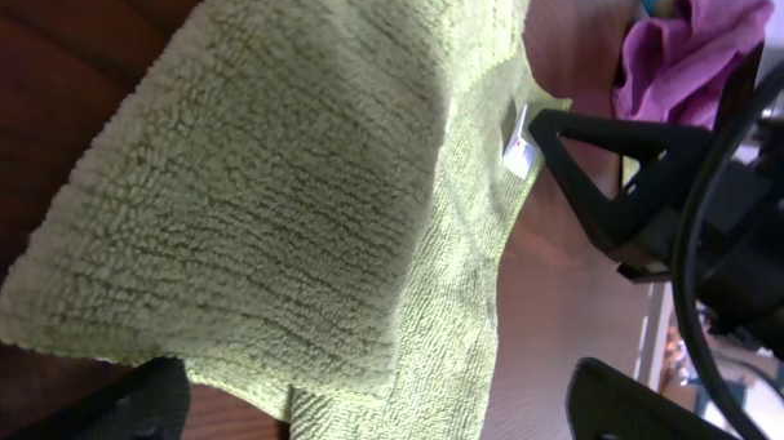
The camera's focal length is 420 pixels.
> In a straight line, is the purple cloth at column 685, row 52 within 100 cm of where the gripper's fingertips are? Answer yes or no.
Yes.
> To drag the purple cloth at column 685, row 52 across to the white tag, does it go up or down in the image?
Down.
> Would the gripper's fingertips stop short of the white tag on a forward move of 7 cm? Answer yes or no.
Yes.
> When the purple cloth at column 685, row 52 is moved to the white tag, does it go right or left in the photo?
Left.
